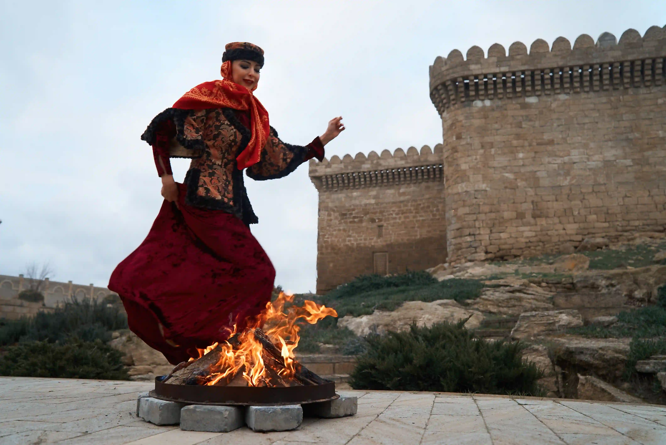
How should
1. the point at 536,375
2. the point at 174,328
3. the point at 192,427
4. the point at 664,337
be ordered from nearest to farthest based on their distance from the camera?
the point at 192,427
the point at 174,328
the point at 536,375
the point at 664,337

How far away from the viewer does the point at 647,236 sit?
52.0ft

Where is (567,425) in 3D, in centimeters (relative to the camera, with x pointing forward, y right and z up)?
(269, 121, -105)

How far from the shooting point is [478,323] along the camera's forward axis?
10320 mm

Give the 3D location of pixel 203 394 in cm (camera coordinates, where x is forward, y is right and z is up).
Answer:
(253, -63, -83)

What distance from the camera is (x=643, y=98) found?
55.3 feet

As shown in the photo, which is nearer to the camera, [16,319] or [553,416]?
[553,416]

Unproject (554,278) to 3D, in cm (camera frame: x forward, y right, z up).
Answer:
(1312, 559, -142)

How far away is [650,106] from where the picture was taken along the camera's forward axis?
16.8 metres

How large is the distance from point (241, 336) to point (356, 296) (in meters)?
14.0

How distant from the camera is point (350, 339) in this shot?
376 inches

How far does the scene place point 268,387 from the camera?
2.53 metres

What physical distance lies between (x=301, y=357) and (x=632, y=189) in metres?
13.4

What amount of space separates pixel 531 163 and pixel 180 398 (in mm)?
16300

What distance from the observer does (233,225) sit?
306 centimetres

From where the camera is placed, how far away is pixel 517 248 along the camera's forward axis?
16.3 metres

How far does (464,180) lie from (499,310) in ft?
21.3

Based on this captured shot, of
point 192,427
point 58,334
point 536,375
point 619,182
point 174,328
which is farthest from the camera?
point 619,182

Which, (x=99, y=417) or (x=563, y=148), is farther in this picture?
(x=563, y=148)

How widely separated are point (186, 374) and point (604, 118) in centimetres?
1757

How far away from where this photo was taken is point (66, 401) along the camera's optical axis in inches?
138

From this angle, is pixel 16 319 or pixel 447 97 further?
pixel 447 97

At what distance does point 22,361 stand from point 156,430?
5.25m
